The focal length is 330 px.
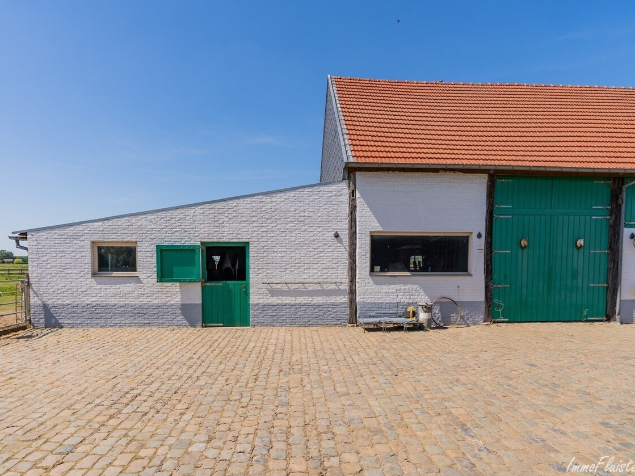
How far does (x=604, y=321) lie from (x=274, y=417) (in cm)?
934

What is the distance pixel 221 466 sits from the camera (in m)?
2.76

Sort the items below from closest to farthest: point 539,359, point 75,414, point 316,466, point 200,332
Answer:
point 316,466
point 75,414
point 539,359
point 200,332

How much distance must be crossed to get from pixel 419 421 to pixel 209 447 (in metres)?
2.19

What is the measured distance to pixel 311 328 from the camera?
7883 millimetres

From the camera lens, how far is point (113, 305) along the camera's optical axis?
25.4 feet

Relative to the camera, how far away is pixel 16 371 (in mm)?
4845

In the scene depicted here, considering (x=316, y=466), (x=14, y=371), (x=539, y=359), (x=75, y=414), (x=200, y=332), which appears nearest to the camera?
(x=316, y=466)

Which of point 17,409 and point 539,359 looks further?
point 539,359

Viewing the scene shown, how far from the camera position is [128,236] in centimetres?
779

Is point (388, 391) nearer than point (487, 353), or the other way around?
point (388, 391)

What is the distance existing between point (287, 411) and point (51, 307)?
7272 mm

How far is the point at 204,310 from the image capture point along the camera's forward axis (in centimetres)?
800

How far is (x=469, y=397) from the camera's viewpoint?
4.19 meters

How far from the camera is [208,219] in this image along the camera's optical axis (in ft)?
26.1

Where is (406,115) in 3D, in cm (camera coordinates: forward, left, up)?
(960, -254, 355)

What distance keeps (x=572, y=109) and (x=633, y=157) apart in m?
2.48

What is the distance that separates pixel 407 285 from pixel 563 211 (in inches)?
173

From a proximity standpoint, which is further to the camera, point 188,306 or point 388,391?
point 188,306

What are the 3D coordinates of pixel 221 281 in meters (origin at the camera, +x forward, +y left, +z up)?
(8.14, 2.46, -1.10)

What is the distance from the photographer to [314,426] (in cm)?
343

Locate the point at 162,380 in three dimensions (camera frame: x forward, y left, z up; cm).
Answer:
(456, 225, -206)

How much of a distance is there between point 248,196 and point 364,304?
3941 millimetres
